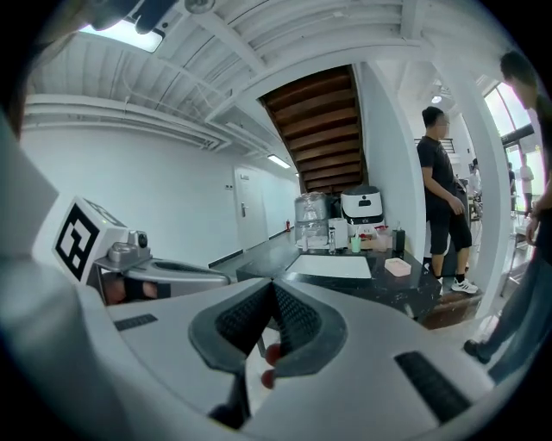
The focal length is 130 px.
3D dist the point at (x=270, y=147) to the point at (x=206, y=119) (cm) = 173
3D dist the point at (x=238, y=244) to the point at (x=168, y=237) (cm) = 150
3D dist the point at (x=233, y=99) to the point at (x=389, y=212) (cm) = 238
